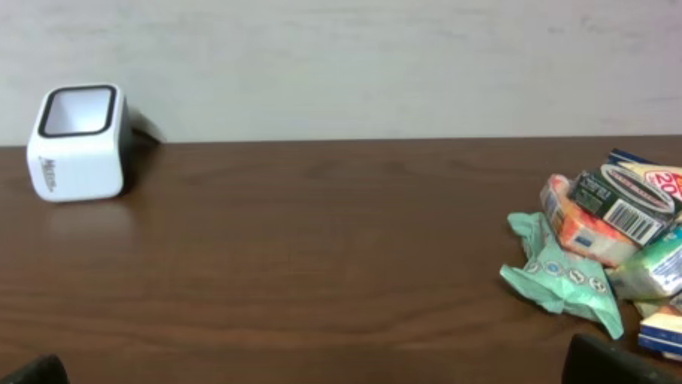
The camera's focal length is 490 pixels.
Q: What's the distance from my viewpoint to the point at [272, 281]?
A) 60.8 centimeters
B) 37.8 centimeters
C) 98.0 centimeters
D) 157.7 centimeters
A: B) 37.8 centimeters
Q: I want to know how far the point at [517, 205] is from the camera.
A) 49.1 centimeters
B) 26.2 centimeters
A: A) 49.1 centimeters
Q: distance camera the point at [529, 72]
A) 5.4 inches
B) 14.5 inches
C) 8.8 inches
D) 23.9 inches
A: D) 23.9 inches
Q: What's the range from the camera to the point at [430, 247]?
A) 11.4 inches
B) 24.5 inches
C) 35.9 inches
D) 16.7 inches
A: D) 16.7 inches
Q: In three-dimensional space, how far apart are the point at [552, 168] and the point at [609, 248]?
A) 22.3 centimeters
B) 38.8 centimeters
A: A) 22.3 centimeters
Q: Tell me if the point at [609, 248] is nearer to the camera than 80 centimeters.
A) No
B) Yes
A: B) Yes
